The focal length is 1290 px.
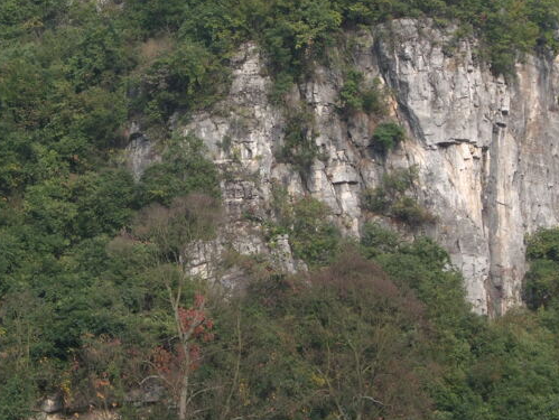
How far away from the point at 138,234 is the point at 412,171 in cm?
680

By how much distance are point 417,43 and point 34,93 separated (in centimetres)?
943

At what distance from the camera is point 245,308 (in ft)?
81.3

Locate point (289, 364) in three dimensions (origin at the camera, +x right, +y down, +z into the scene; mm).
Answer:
(165, 2656, 22738)

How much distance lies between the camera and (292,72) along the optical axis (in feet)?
99.3

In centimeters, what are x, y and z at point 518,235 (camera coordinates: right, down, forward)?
(560, 58, 3097)

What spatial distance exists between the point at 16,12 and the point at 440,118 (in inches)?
517

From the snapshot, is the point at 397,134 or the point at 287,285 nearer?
the point at 287,285

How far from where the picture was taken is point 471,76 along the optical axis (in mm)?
30771

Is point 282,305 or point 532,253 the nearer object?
point 282,305

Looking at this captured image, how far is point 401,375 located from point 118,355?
5.25m

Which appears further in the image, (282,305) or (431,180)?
(431,180)

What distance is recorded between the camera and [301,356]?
76.0 feet

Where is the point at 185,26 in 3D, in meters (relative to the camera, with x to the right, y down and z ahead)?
(-2.23, -4.35, 30.41)

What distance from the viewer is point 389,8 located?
101 ft

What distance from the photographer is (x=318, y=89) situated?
30.4m

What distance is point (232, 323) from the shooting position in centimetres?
2345

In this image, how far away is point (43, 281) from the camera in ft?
88.9

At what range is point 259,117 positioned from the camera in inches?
1171

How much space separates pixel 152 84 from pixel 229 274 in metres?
5.53

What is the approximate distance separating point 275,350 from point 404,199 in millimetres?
7738
